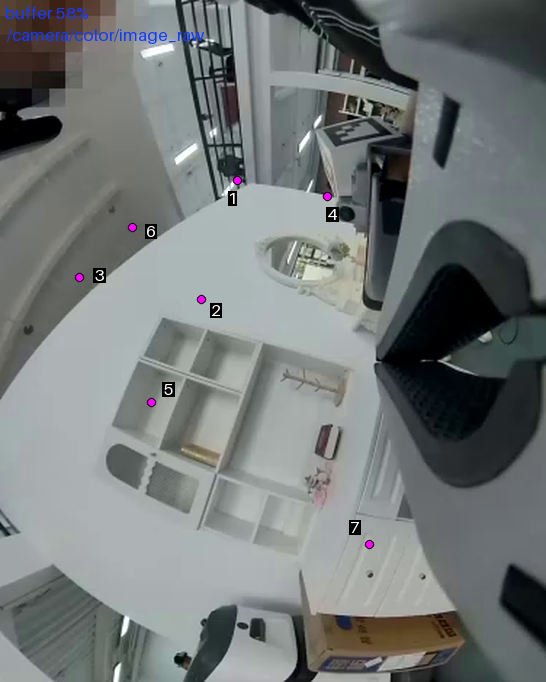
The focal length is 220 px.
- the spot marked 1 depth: 4.60m
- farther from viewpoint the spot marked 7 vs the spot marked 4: the spot marked 4
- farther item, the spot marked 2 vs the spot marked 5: the spot marked 2
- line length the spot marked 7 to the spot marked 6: 5.89m
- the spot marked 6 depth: 4.13m
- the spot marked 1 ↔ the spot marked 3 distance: 3.97m
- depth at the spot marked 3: 3.32m
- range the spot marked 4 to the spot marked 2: 1.80m
